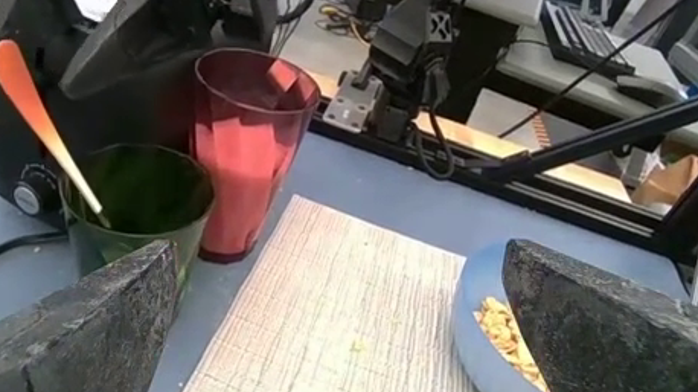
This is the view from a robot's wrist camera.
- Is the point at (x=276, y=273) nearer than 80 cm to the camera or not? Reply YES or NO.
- YES.
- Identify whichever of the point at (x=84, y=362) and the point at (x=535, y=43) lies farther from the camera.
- The point at (x=535, y=43).
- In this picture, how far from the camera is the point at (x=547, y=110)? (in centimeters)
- 85.0 cm.
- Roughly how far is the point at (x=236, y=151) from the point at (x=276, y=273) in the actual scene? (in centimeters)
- 12.7 cm.
